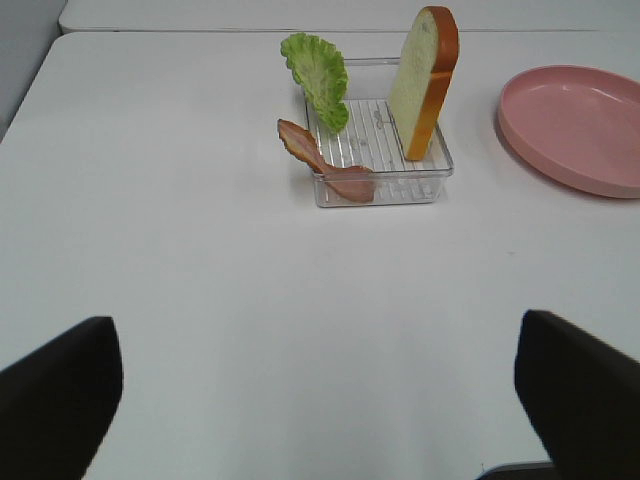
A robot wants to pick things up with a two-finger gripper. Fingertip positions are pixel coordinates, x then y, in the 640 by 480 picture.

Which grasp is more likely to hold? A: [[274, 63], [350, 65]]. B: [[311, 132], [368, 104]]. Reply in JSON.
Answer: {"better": "A", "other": "slips"}

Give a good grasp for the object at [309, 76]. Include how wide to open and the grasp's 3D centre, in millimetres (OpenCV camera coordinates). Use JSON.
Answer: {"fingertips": [[289, 103], [351, 77]], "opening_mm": 89, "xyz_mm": [4, -144, 555]}

